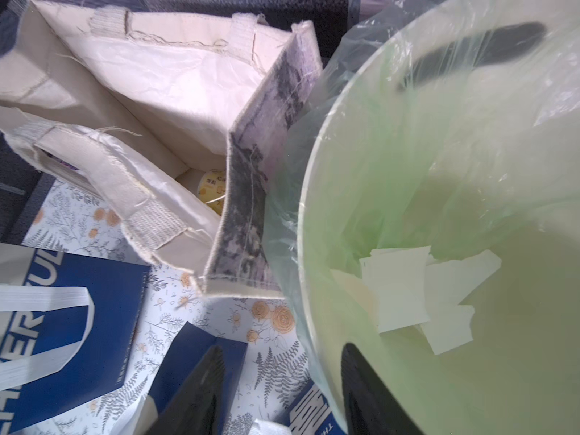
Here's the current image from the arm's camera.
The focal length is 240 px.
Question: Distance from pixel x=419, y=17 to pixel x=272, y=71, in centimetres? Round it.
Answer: approx. 8 centimetres

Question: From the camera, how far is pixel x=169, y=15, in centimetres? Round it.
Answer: approx. 24 centimetres

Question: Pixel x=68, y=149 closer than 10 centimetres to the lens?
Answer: no

